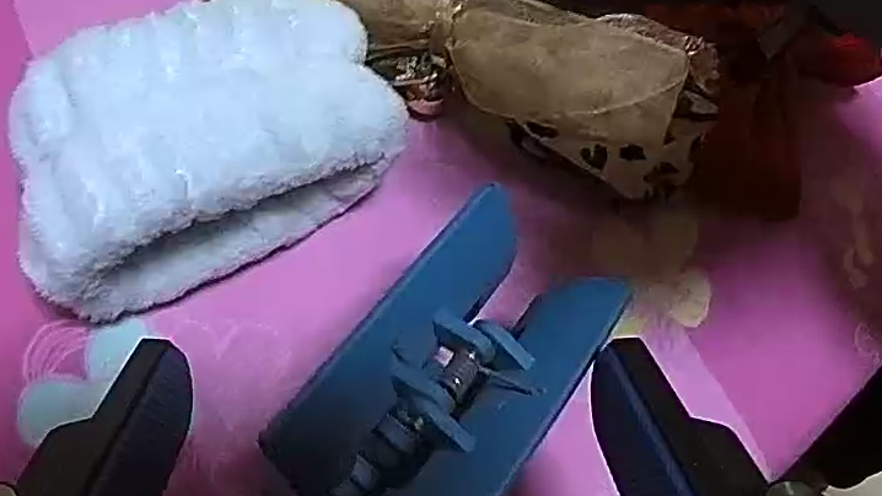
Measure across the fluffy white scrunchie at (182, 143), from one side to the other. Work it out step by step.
Real span ~ 5.6 cm
Opposite edges: (136, 20), (248, 263)
Apparent span = sqrt((248 - 136)**2 + (263 - 20)**2) = 268 px
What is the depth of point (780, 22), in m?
0.211
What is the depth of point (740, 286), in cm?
18.9
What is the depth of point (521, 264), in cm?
18.0
